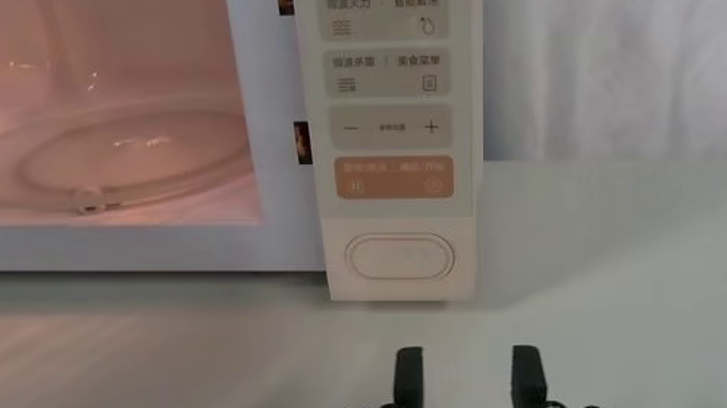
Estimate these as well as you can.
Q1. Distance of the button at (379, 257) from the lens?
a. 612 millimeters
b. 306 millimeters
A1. b. 306 millimeters

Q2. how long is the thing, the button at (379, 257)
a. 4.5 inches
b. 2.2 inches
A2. b. 2.2 inches

